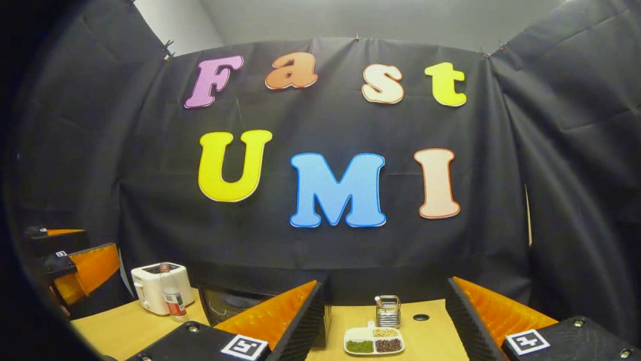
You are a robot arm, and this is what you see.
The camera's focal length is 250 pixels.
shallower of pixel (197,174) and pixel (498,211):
Pixel (498,211).
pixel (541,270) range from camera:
61.2 centimetres.
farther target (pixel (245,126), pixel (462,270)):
Pixel (245,126).
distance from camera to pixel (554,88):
60.8 centimetres.
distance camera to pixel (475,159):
88.1 centimetres.
